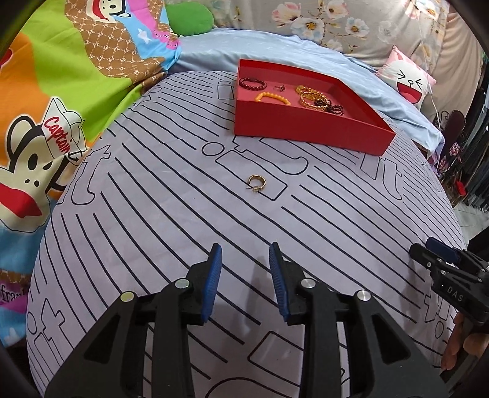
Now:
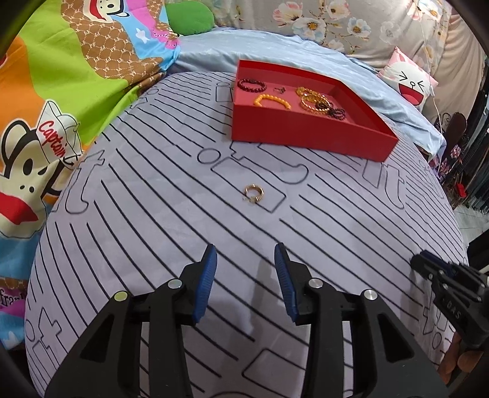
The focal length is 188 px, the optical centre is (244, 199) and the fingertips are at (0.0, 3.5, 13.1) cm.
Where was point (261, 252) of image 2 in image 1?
[264, 237]
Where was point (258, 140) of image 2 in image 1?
[260, 134]
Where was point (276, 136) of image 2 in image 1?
[277, 130]
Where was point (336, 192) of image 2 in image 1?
[336, 183]
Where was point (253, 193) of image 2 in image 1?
[256, 183]
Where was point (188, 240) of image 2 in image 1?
[194, 227]
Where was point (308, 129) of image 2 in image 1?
[307, 124]
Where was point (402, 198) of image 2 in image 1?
[400, 190]
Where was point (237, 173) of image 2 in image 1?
[240, 165]
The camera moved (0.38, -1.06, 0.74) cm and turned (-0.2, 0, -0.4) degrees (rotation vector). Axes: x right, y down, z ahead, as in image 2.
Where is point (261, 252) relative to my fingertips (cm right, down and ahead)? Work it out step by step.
Match in image 1: (264, 237)
Lens distortion: small
Corrected for the turn = (264, 237) rotated by (0.2, 0, 0.4) degrees = (264, 236)
Disparity in y = 236 - 252 = -16 px
Pixels from centre = 236 - 199 = 37 px
Depth = (focal length · move down - pixels from centre · move ahead) / disparity = (188 · (-1.06) - 37 · 0.74) / (-16) = (-199.28 - 27.38) / (-16) = -226.66 / (-16) = 14.2 cm
Right of the camera = (x - centre x) · depth / focal length = (261 - 244) · 14.2 / 188 = 1.3 cm
Down from the camera = (y - centre y) · depth / focal length = (252 - 199) · 14.2 / 188 = 4.0 cm
Offset = (right, down, depth) - fingertips = (1.3, 4.0, 14.2) - (0.0, 3.5, 13.1) = (1.3, 0.5, 1.1) cm
Between the fingers? maybe
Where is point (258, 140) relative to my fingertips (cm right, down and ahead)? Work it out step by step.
Match in image 1: (260, 134)
Lens distortion: small
Corrected for the turn = (260, 134) rotated by (0.2, 0, 0.4) degrees = (260, 133)
Disparity in y = 133 - 140 = -7 px, too small to triangulate
Depth ≈ 21.4 cm
Right of the camera ≈ 1.6 cm
Down from the camera ≈ -6.9 cm
Offset = (right, down, depth) - fingertips = (1.6, -6.9, 21.4) - (0.0, 3.5, 13.1) = (1.6, -10.4, 8.3) cm
Between the fingers? no
